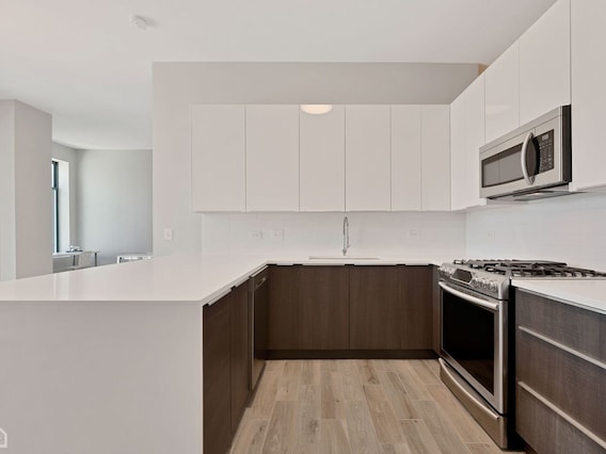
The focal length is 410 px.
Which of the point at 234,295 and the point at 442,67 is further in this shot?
the point at 442,67

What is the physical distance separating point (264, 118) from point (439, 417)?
267 centimetres

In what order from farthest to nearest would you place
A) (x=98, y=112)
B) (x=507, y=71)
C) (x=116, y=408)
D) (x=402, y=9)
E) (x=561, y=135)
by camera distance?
(x=98, y=112) → (x=402, y=9) → (x=507, y=71) → (x=561, y=135) → (x=116, y=408)

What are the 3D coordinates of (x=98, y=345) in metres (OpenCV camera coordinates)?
(-0.65, 0.38, 1.31)

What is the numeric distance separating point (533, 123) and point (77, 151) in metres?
8.94

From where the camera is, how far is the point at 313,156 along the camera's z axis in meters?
3.58

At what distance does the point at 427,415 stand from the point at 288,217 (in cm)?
214

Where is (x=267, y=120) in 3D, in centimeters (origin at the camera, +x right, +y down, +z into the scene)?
(-31, -94, 359)

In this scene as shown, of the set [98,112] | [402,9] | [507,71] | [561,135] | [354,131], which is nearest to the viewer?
[561,135]

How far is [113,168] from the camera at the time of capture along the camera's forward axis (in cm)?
870

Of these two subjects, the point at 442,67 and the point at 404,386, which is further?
the point at 442,67

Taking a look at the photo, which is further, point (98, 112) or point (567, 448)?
point (98, 112)

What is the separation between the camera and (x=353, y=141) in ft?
11.7

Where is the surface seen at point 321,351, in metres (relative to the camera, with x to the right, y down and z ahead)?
(0.15, 1.02, 3.31)

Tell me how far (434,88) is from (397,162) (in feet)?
3.15

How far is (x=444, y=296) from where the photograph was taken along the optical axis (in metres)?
2.82

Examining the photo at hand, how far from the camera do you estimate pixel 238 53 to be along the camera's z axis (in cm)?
375

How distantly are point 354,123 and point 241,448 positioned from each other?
267cm

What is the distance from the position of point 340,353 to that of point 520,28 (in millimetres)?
2988

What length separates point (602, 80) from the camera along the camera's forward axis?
164 cm

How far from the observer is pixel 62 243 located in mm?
8508

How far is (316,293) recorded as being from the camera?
327cm

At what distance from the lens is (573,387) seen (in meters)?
1.47
